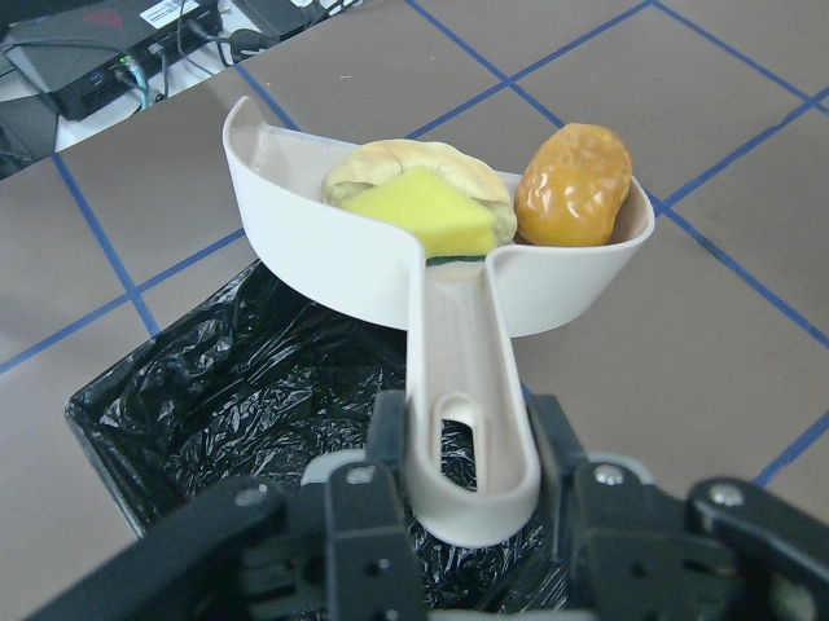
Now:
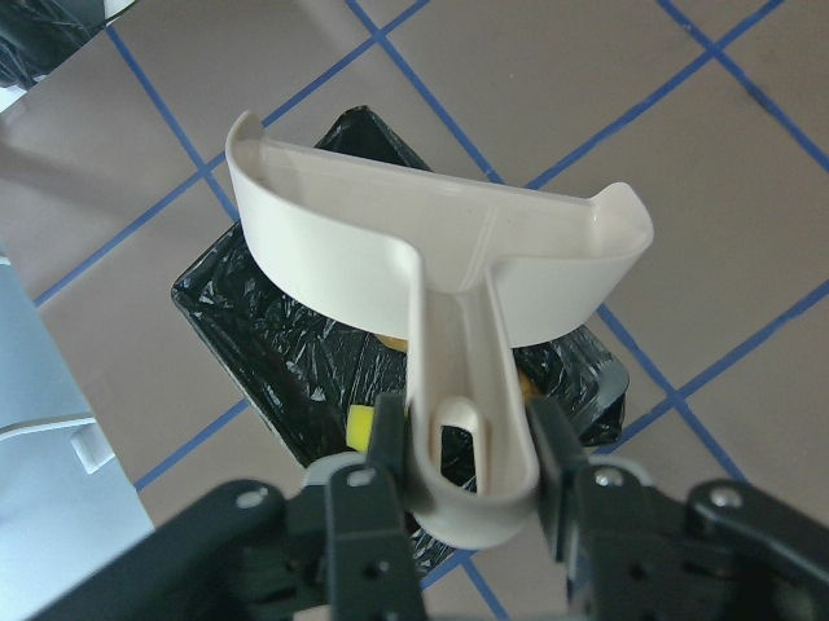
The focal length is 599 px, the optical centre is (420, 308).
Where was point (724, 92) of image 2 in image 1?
[676, 244]
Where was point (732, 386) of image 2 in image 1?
hidden
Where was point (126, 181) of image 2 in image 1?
[39, 300]
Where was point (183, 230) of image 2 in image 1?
[95, 355]
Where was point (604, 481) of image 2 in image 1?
on the gripper
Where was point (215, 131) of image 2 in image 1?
[151, 257]
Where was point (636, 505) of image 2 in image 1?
on the gripper
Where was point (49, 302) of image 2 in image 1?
out of view
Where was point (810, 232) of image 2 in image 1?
[785, 374]
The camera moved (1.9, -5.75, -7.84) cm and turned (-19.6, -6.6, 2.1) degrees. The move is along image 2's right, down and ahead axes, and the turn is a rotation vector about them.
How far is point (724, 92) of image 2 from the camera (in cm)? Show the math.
In image 1: (676, 244)
Lens distortion: small
Without the rotation = (676, 244) rotated by (19.6, 6.6, -2.1) degrees = (790, -5)
Shift in y = -5 - 92 = -97 px
Pixels from centre = -5 - 308 = -313 px
Depth = (focal length × move down - pixels from centre × move ahead) / shift = (599 × (-5.75) - (-313) × (-7.84)) / (-97) = (-3444.25 - 2453.92) / (-97) = -5898.17 / (-97) = 60.8 cm
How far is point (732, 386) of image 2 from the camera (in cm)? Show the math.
In image 1: hidden, so can't triangulate
Estimated depth ≈ 53.5 cm
